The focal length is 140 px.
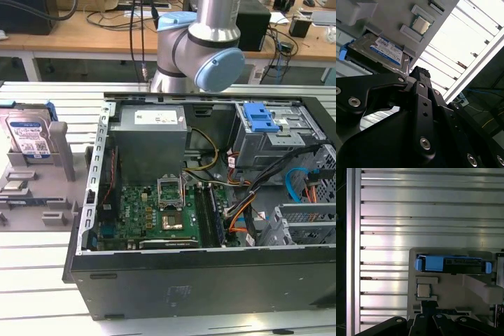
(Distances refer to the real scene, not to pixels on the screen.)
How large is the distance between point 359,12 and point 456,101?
136.4cm

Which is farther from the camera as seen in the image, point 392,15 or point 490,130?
point 490,130

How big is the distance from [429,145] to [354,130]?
0.038m

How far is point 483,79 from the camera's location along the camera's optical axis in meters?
1.338

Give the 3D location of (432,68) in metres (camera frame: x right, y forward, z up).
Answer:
(0.032, 0.380, 0.041)

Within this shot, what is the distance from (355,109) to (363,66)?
0.150 m

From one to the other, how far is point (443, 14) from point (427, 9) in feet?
0.123

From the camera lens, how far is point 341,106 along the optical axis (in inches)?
2.53

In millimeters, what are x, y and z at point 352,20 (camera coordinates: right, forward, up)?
(-91, 182, 87)

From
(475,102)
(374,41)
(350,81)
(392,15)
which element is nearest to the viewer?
(350,81)

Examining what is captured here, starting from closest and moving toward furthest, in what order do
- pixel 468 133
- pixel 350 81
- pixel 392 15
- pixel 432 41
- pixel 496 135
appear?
pixel 350 81 < pixel 468 133 < pixel 392 15 < pixel 432 41 < pixel 496 135

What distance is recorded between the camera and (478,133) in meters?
0.098

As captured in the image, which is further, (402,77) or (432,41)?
(432,41)

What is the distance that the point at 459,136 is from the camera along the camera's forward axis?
0.079 meters

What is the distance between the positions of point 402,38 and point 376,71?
0.490ft

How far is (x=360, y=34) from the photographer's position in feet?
1.048

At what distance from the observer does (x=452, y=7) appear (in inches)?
11.85

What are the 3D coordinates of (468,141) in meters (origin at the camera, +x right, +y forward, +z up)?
(0.027, 0.079, -0.032)

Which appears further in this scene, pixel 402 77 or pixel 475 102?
pixel 475 102

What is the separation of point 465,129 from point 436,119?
0.023 metres

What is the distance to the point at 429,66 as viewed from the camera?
1.234 ft

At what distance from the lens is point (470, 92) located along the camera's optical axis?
140.6 centimetres

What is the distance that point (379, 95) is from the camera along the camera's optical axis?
0.098m
